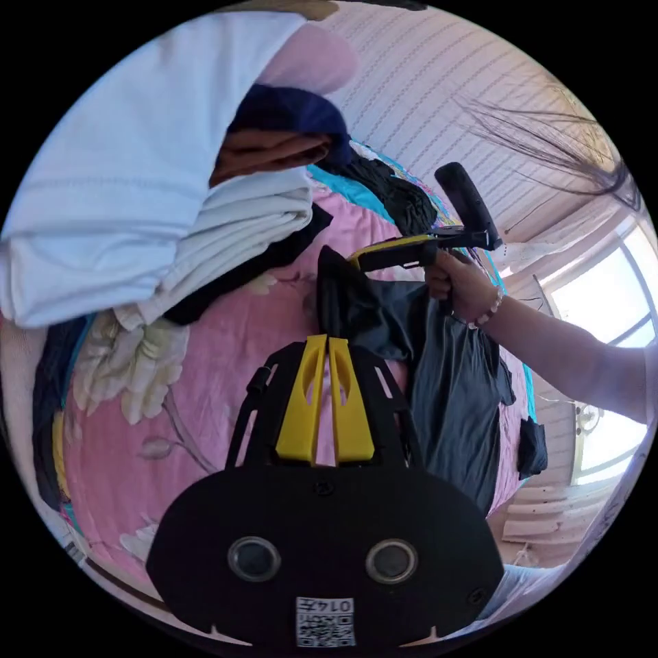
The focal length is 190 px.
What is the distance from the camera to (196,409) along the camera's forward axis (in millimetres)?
158

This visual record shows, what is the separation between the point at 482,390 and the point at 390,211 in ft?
2.027

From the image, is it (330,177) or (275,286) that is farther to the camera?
(330,177)

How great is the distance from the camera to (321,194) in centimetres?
38.3

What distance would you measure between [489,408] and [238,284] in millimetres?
652

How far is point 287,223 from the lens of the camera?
25.3cm

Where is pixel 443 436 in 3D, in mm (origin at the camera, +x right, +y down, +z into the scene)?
(212, 190, 302)

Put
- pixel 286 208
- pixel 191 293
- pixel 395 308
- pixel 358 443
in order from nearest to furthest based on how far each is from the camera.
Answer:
pixel 358 443 → pixel 191 293 → pixel 286 208 → pixel 395 308

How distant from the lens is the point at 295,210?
0.245 meters

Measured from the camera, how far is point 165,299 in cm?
14.3

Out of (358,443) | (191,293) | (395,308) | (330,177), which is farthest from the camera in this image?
(330,177)

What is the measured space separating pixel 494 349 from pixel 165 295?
0.795 metres

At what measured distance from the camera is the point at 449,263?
0.196 metres

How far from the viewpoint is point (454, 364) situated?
15.24 inches

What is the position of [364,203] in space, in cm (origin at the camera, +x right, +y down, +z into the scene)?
(9.8, -39.1, 48.6)

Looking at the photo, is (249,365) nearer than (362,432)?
No

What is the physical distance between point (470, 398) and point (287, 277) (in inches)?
19.50

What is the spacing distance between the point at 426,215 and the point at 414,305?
564 mm

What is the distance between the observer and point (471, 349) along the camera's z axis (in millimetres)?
454

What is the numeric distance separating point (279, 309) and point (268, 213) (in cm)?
12.9

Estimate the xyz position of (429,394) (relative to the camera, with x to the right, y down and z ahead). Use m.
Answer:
(0.181, 0.108, 0.321)

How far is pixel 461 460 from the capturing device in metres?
0.306

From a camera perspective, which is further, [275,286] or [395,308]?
[395,308]
